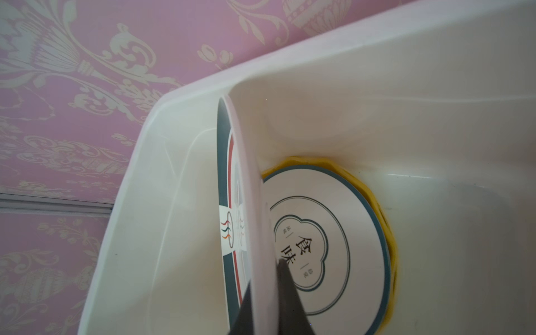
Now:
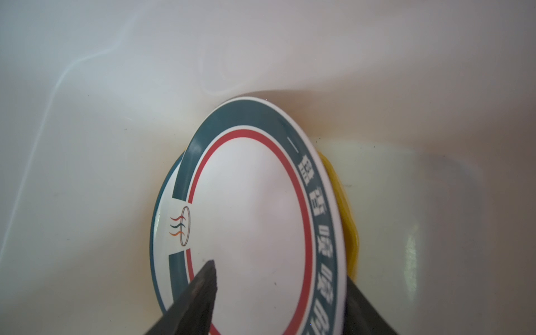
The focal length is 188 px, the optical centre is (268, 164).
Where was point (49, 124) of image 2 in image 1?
[183, 167]
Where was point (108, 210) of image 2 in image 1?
[206, 223]
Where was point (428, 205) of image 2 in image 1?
[465, 225]
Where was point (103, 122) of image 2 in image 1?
[208, 163]
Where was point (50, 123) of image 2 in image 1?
[184, 166]
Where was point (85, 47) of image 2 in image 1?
[213, 123]
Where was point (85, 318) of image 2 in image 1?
[194, 298]
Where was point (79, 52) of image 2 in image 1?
[208, 126]
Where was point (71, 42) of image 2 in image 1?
[207, 122]
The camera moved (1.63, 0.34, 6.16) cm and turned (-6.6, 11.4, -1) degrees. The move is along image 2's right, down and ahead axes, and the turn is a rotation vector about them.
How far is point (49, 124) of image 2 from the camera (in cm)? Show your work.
Match in image 1: (183, 167)
Lens distortion: small
Without the rotation = (183, 167) rotated by (6.6, -11.4, 1) degrees = (132, 142)
Parallax in x = 132 − 49 = 83 px
Pixels from centre = 132 − 268 = -136 px
Depth = (focal length × move right − pixels from centre × move ahead) / parallax = (188 × 1.63 − (-136) × 6.16) / 83 = (306.44 − (-837.76)) / 83 = 1144.2 / 83 = 13.8 cm
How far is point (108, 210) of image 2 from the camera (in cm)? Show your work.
Match in image 1: (206, 223)
Lens distortion: small
Without the rotation = (206, 223) rotated by (6.6, -11.4, 1) degrees = (163, 203)
Parallax in x = 163 − 108 = 55 px
Pixels from centre = 163 − 268 = -105 px
Depth = (focal length × move right − pixels from centre × move ahead) / parallax = (188 × 1.63 − (-105) × 6.16) / 55 = (306.44 − (-646.8)) / 55 = 953.24 / 55 = 17.3 cm
